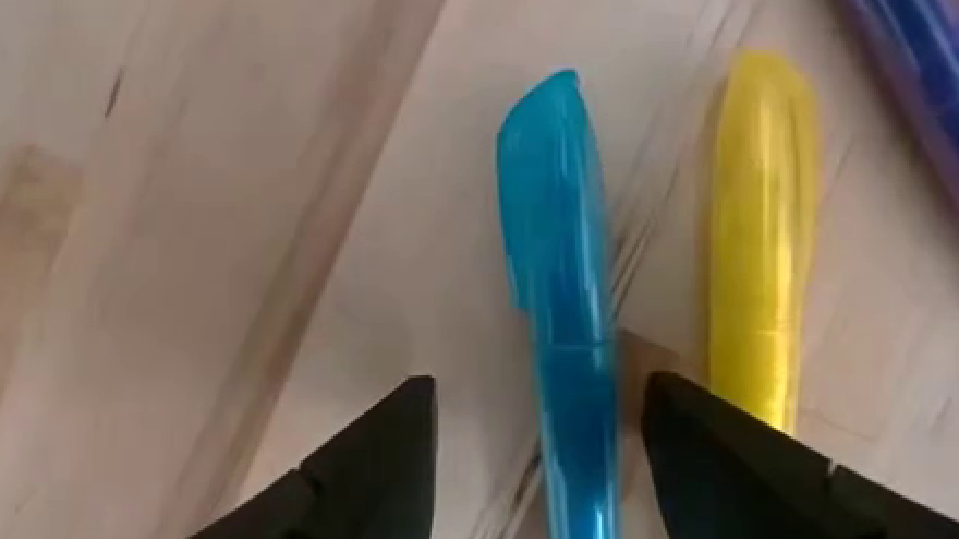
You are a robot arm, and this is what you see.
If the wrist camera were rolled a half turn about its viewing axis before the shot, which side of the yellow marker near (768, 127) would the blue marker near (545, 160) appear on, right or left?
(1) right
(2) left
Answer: 1
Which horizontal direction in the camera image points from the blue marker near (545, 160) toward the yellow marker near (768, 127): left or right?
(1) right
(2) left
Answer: 1
